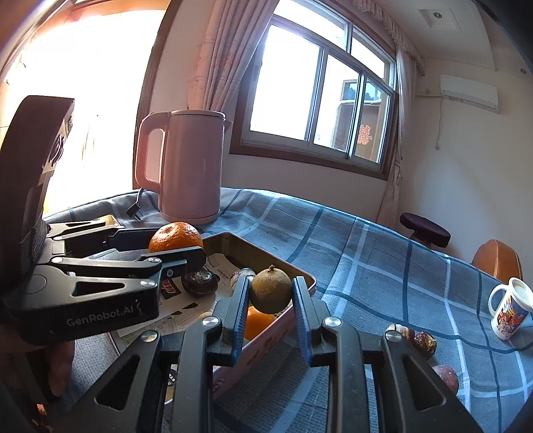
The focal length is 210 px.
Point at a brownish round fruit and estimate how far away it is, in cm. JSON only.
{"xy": [270, 290], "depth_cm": 10.9}
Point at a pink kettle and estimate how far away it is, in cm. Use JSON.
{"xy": [187, 187], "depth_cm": 37.4}
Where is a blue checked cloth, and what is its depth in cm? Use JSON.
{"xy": [376, 278], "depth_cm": 30.3}
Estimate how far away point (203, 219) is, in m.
0.403
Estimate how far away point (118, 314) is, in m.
0.064
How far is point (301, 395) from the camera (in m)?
0.126
